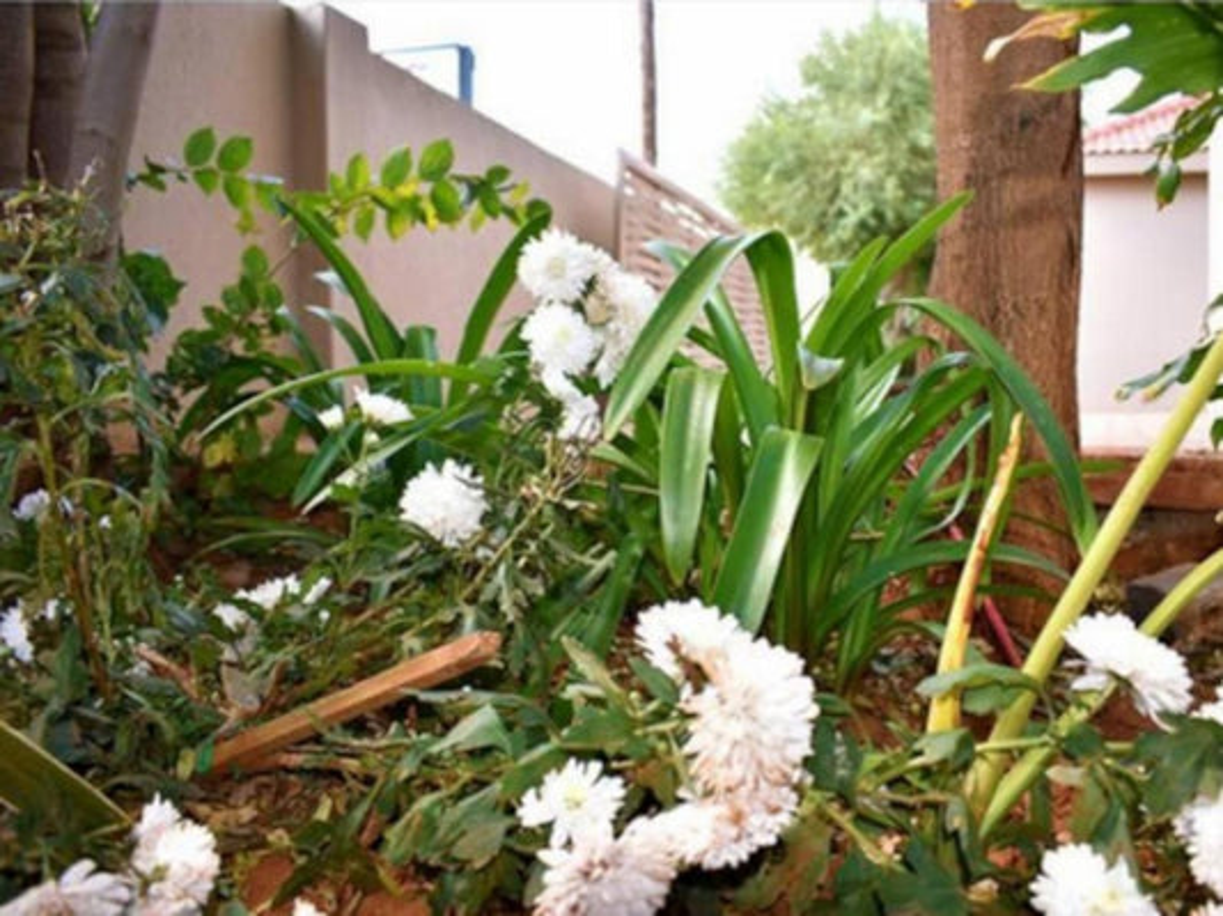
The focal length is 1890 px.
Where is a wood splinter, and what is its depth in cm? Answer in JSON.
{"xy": [354, 701], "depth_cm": 141.3}
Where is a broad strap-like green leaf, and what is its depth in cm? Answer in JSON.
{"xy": [363, 373], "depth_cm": 189.8}
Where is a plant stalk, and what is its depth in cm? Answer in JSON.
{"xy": [971, 581], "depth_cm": 143.1}
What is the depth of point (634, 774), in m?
1.28
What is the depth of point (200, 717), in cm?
142.9
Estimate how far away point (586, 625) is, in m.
1.65
